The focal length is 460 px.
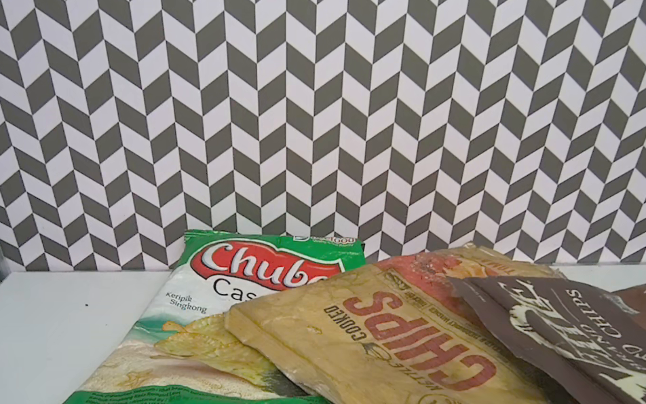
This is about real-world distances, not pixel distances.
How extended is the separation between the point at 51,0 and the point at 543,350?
45.0cm

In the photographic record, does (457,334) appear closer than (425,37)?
Yes

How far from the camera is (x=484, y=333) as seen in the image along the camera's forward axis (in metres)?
0.326

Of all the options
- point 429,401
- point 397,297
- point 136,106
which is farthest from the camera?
point 136,106

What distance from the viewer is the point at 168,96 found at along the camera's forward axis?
1.432 feet

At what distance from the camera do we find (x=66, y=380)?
1.001ft

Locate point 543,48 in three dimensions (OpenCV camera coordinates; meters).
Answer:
(0.195, -0.123, 0.474)

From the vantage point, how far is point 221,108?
1.471ft

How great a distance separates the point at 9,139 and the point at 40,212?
0.073 m

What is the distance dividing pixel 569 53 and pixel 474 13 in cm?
9.9

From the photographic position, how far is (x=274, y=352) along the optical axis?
11.62 inches

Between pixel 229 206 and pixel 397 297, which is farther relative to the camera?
pixel 229 206

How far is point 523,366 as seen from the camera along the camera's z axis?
29.9 cm

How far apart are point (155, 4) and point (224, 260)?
21.6 cm

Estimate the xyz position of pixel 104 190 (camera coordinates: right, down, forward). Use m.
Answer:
(-0.226, -0.010, 0.456)

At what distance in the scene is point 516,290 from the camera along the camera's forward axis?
366mm

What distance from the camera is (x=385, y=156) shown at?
1.602 feet

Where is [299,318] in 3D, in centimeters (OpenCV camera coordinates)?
(-1.7, 8.1, 32.4)

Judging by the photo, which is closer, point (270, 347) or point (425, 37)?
point (270, 347)

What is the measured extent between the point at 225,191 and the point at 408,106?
0.637 feet

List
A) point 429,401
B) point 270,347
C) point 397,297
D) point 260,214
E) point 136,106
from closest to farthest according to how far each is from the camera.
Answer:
point 429,401
point 270,347
point 397,297
point 136,106
point 260,214

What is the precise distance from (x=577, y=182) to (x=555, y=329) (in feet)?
0.852

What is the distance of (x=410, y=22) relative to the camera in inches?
17.61
